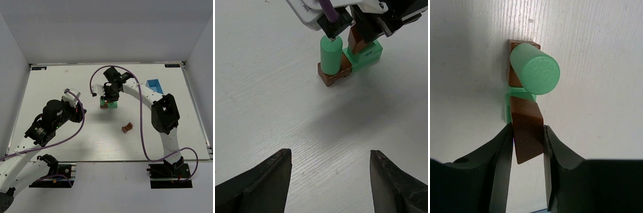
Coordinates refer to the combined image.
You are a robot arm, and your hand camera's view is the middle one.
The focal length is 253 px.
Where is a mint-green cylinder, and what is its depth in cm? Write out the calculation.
Position in the image: (330, 54)
Edge pixels: (320, 55), (341, 55)
Size in pixels = 341 - 320 = 21 px
Real size ≈ 2.8 cm
Distance = focal length * real size / size in pixels = 253 * 2.8 / 21 = 33.7 cm
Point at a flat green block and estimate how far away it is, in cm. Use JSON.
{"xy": [368, 56], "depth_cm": 38.2}
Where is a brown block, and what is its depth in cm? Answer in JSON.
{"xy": [333, 77], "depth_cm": 39.0}
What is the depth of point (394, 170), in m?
0.11
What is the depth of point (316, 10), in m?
0.18
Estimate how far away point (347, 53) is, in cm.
38.9
